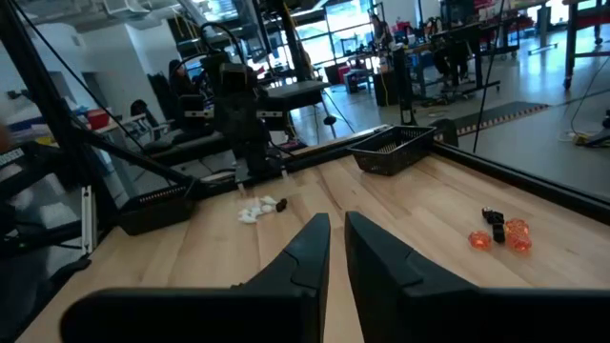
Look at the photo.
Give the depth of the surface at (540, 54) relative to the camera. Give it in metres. 5.313 metres.
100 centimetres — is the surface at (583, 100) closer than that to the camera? No.
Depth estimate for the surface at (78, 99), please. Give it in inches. 140.6 inches.
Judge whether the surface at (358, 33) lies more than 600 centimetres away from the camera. No.
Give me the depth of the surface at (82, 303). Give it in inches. 1.3 inches.
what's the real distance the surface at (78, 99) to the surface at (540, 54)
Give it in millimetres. 7043 millimetres.
